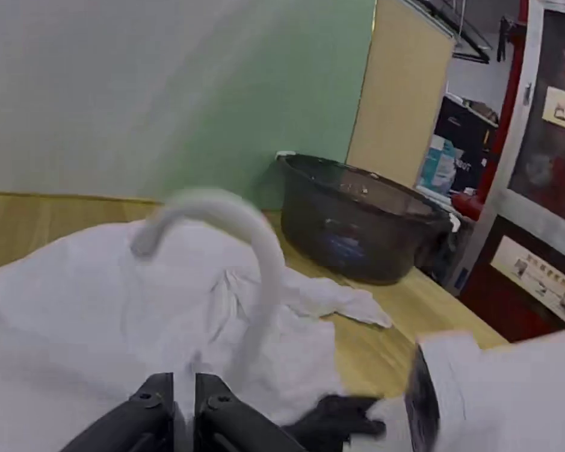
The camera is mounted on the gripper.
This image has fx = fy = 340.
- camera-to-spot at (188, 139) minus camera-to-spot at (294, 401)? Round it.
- 35 cm
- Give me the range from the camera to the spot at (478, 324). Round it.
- 61 cm
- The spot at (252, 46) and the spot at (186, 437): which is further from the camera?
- the spot at (252, 46)
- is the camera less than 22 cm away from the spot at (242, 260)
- no
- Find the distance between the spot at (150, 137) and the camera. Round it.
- 62 cm
